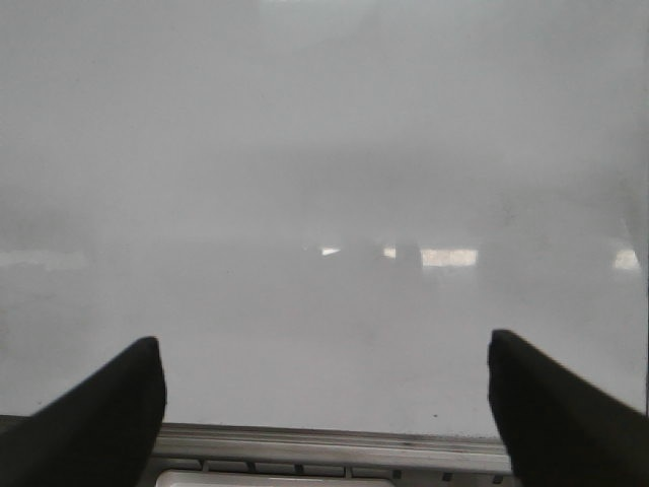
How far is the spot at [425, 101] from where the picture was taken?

27.8 cm

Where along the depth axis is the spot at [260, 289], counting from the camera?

29.1 cm

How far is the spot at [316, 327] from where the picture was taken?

28.9 cm

